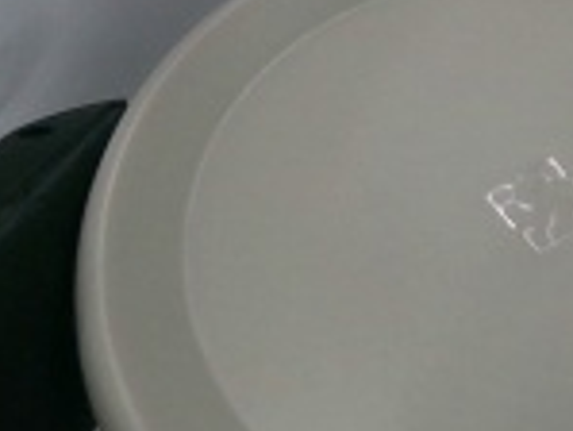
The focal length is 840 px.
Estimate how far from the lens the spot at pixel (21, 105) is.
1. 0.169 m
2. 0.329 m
1.
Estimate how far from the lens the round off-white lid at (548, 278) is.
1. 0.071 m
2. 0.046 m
1.
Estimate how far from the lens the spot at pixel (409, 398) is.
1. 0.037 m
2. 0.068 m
2.
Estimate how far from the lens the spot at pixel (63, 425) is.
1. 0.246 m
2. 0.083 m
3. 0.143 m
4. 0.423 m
2.
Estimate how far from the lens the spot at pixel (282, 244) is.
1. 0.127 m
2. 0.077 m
2.
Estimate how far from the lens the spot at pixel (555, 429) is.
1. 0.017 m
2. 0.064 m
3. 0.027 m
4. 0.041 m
2.
